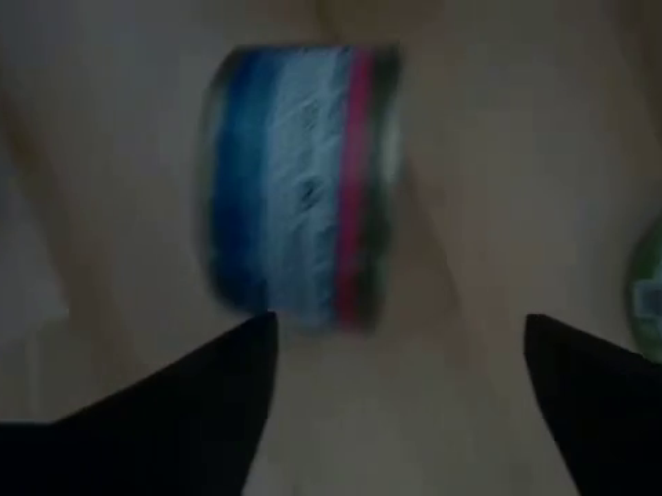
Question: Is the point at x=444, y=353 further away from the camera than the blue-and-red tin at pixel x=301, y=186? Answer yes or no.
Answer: Yes

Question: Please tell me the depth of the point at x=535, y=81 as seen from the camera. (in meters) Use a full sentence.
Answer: The depth of the point at x=535, y=81 is 0.184 meters.

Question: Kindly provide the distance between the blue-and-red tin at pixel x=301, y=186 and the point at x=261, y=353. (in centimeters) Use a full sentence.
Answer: In the real scene, the blue-and-red tin at pixel x=301, y=186 and the point at x=261, y=353 are separated by 3.5 centimeters, point to point.

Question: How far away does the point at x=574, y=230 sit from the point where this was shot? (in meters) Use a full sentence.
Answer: The point at x=574, y=230 lies at roughly 0.178 meters from the camera.

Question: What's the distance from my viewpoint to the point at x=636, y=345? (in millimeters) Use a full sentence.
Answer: The distance between the lens and the point at x=636, y=345 is 174 millimeters.

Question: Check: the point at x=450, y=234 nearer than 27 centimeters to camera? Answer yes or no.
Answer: Yes

